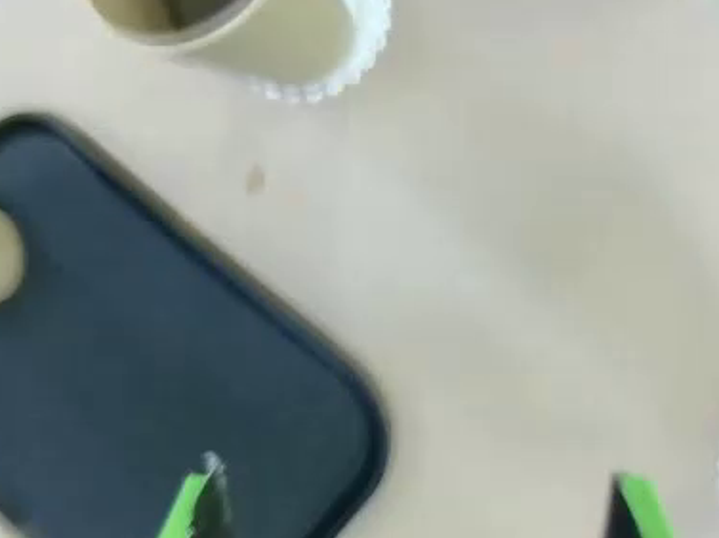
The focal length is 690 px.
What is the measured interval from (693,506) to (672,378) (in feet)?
0.265

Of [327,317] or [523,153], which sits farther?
[327,317]

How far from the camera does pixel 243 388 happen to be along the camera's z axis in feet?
1.299

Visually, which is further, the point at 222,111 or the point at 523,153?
the point at 222,111

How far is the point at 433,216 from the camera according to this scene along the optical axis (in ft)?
1.213

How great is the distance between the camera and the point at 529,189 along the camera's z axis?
359 mm

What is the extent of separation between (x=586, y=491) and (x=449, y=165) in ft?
0.653

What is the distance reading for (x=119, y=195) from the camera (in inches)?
15.85

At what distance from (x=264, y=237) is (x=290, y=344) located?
62 millimetres

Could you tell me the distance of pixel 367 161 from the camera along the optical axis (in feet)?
1.229

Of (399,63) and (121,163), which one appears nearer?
(399,63)

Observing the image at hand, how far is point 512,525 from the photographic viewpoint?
14.76 inches

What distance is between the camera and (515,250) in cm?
36.3

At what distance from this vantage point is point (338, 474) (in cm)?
38.9

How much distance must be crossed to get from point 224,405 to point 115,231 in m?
0.124

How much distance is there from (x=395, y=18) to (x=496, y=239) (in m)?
0.134

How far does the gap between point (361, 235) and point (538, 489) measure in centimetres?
17.5

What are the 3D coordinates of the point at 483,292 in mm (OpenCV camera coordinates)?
(66, 13, 368)

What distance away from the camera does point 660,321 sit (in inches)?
13.76

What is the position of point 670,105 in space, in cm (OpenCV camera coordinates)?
(16.6, -9.0, 34.0)

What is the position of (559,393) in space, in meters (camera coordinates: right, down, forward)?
(0.109, 0.068, 0.364)
